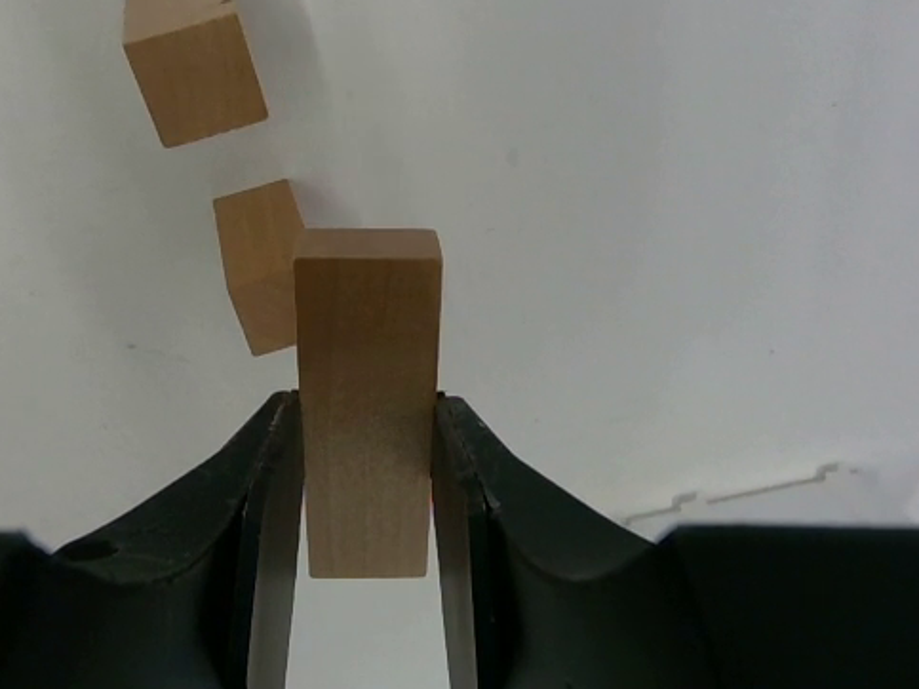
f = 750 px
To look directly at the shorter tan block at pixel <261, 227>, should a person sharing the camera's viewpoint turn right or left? left
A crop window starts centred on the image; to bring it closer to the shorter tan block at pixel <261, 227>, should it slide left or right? left
